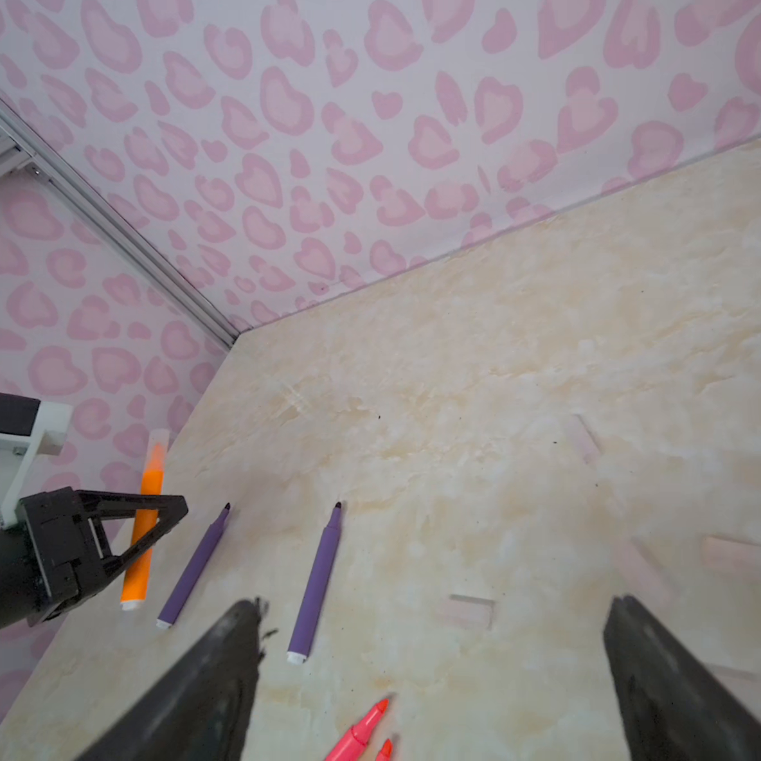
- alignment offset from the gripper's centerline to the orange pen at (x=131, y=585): 0.219 metres to the left, 0.186 metres down
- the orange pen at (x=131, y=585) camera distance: 0.320 metres
